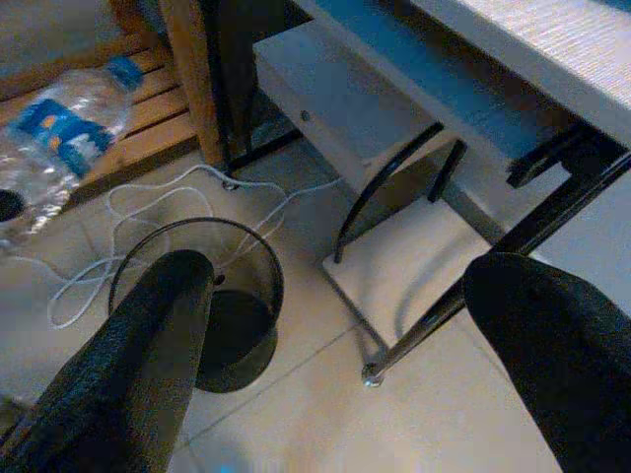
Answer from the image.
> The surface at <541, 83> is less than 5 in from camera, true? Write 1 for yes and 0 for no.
0
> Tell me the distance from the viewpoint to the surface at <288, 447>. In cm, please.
approx. 72.0 cm
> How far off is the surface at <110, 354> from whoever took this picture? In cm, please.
approx. 6.1 cm
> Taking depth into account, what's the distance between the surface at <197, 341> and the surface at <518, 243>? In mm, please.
approx. 333 mm
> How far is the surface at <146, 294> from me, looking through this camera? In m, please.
approx. 0.075 m
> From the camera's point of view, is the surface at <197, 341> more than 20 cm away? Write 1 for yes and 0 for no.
0
